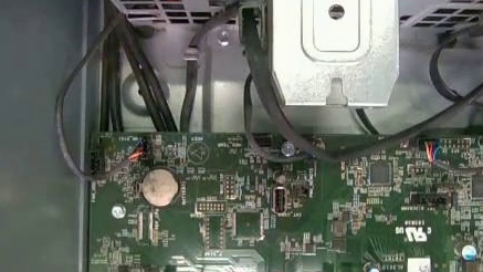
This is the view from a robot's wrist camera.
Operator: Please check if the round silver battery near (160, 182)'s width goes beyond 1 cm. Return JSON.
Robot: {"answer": true}
